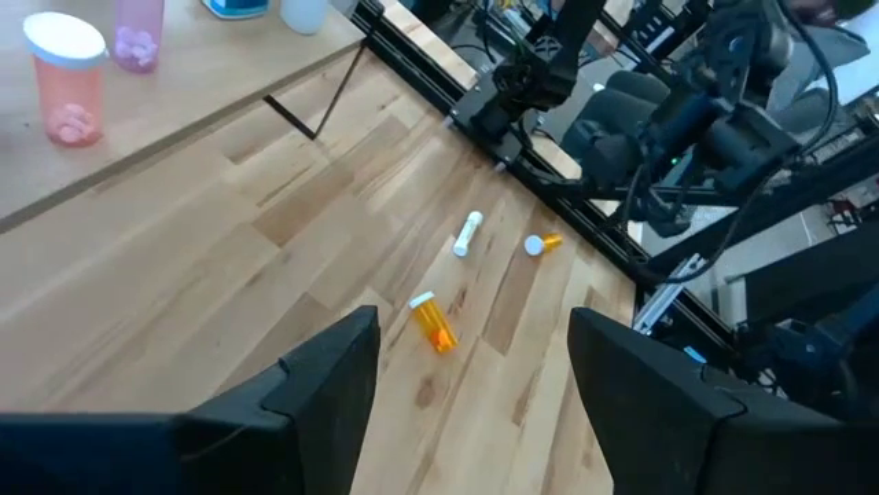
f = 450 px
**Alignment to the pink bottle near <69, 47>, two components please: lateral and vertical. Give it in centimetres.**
left 17.0cm, up 7.3cm

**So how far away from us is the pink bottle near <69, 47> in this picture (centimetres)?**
18.8cm

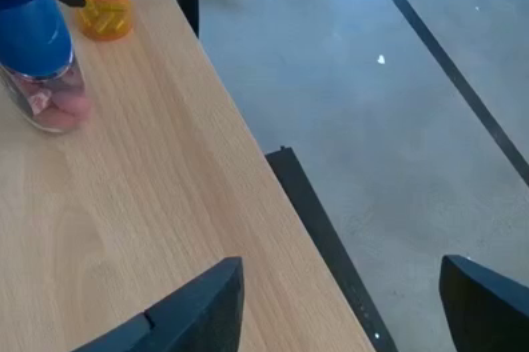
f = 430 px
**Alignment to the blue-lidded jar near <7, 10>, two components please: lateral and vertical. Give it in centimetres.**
left 14.7cm, up 6.8cm

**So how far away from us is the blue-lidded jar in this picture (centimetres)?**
19.3cm

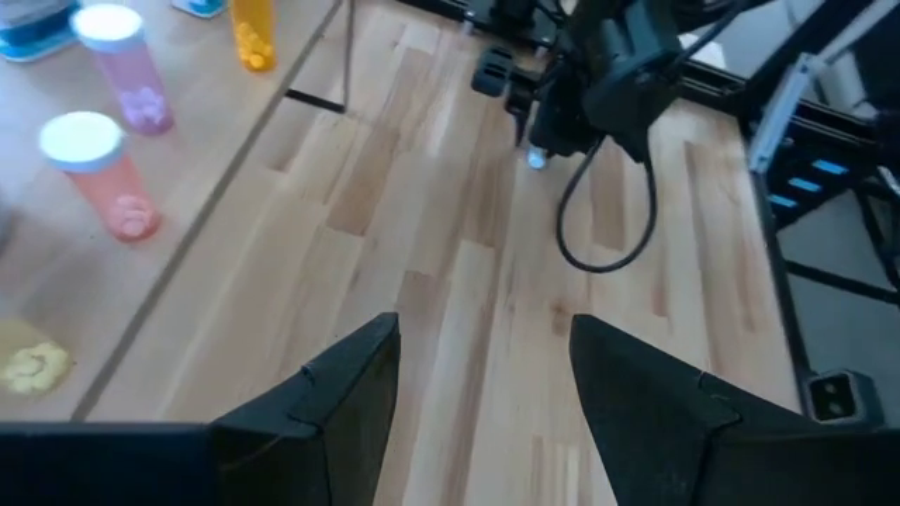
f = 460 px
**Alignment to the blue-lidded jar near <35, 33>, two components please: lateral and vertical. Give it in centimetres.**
left 24.1cm, up 8.6cm

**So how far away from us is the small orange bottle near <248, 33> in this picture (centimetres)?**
27.6cm

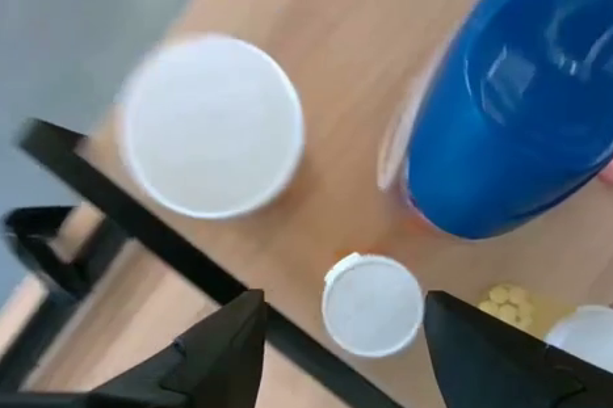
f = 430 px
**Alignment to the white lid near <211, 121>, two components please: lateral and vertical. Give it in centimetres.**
left 3.5cm, up 4.6cm

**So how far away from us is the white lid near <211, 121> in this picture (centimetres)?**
10.4cm

